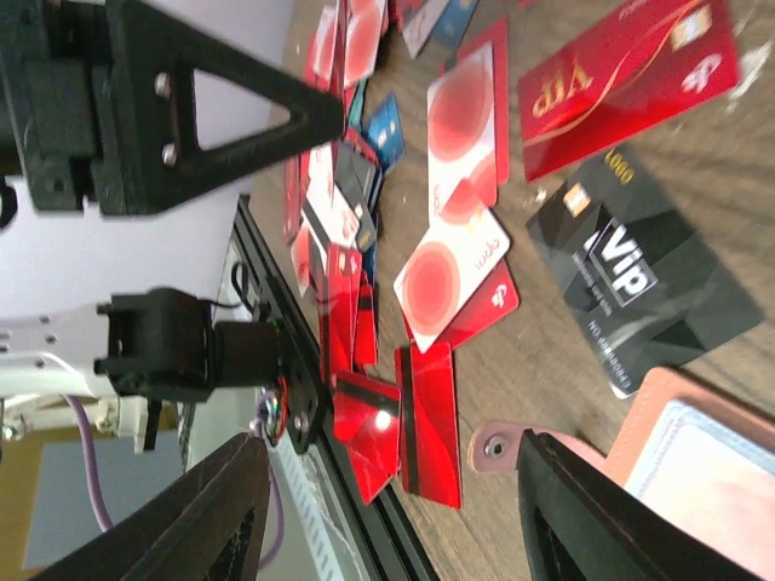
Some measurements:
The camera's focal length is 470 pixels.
If the red card at (x=655, y=59) and the red circle at (x=431, y=281) traded places, would the red card at (x=655, y=59) end up to the left or right of the red circle at (x=431, y=281)?
(A) left
(B) right
A
If someone at the camera is told to take the rightmost of the two, which do they pick, the red circle at (x=431, y=281) or the black card at (x=652, y=299)?
(A) the black card
(B) the red circle
A
In standard image coordinates, is the x value of the black card at (x=652, y=299) greater than half the image width?
(A) no
(B) yes
B
If the right half of the photo were blacked out, could you still see the red card at (x=655, y=59)?
(A) yes
(B) no
B
To stretch a string straight from the camera to one object, which needs the longer string, the red card at (x=655, y=59) or the red circle at (x=431, y=281)?
(A) the red card
(B) the red circle
B
If the photo were flipped upside down, which of the red circle at (x=431, y=281) or the red card at (x=655, y=59) would end up nearer the bottom edge?
(A) the red circle
(B) the red card
B
